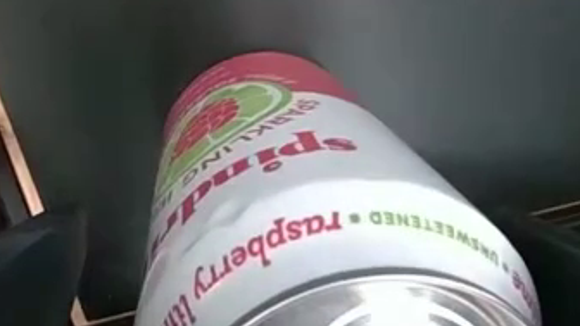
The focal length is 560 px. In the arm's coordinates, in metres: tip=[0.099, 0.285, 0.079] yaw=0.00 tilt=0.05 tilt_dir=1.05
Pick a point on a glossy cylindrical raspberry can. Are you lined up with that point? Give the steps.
Glossy cylindrical raspberry can: at (328, 263)
Spot straight below the gripper: (289, 220)
Offset right in the picture ≈ 0.002 m
Offset up in the picture ≈ 0.010 m (measured parallel to the ground, though from here the point appears below the landing spot)
Picture right, in the arm's axes = (cos(yaw), sin(yaw)) = (cos(0.00), sin(0.00)) = (1.000, 0.000)
Picture up, in the arm's axes = (-sin(yaw), cos(yaw)) = (0.000, 1.000)
Move = offset right × picture right + offset up × picture up = 0.002 × (1.000, 0.000) + 0.010 × (0.000, 1.000) = (0.002, 0.010) m
Target = tip + move = (0.099, 0.285) + (0.002, 0.010) = (0.101, 0.295) m
Length of the move = √(0.002² + 0.010²) = 0.010 m
Lined up (within 0.02 m)? 0.010 < 0.02, so yes
